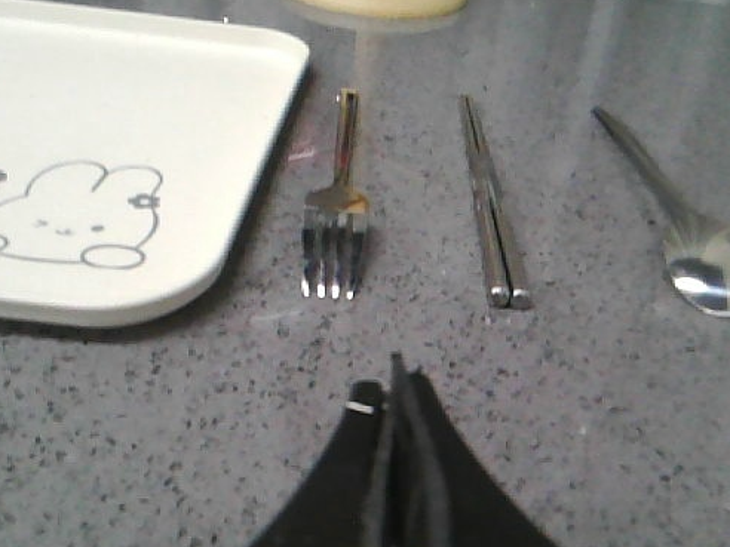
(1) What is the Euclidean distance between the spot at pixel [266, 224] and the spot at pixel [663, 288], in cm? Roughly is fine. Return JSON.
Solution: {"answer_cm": 15}
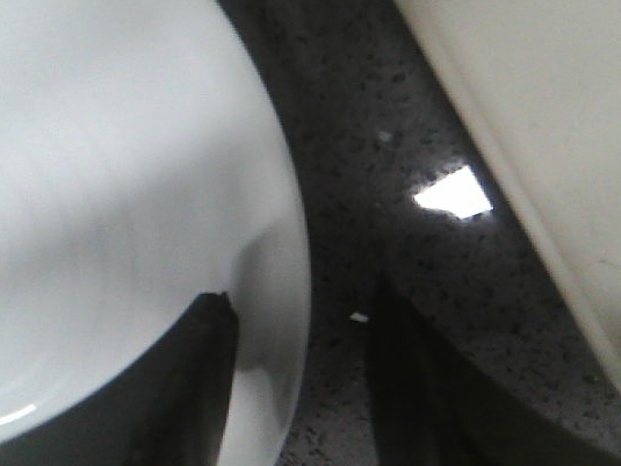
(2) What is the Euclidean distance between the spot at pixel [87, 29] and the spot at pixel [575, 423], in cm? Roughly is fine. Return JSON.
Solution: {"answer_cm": 13}
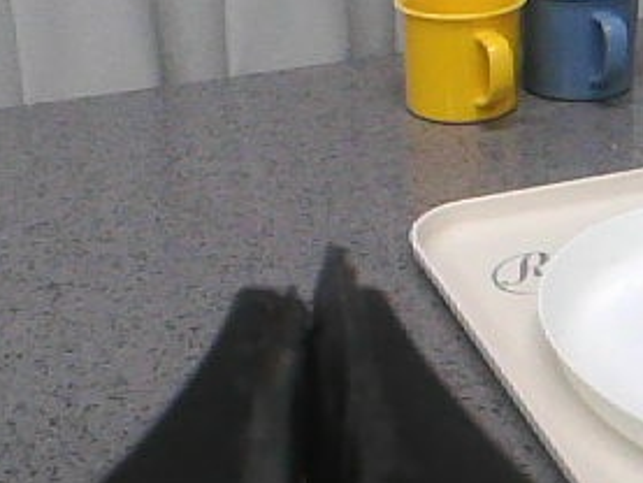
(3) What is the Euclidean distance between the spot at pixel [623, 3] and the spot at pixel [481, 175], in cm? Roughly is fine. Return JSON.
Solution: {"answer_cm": 14}
